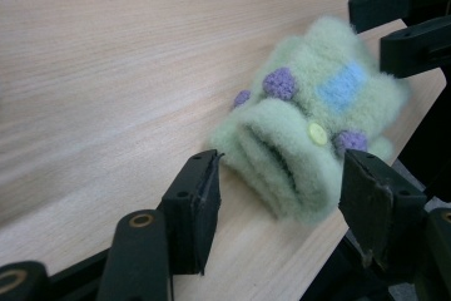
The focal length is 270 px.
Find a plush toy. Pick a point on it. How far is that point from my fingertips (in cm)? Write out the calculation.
Where the fingertips would meet: at (283, 168), depth ≈ 11.4 cm
Plush toy: at (316, 109), depth ≈ 13.0 cm
Forward = object depth - fingertip depth = 13.0 - 11.4 = 1.6 cm
Right of the fingertips ≈ 1.7 cm
Down from the fingertips ≈ -2.7 cm
Total distance = √(forward² + right² + down²) = √(1.6² + 1.7² + (-2.7)²) = 3.6 cm
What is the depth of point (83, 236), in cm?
9.7
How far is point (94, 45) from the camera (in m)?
0.129
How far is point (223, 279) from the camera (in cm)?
11.5
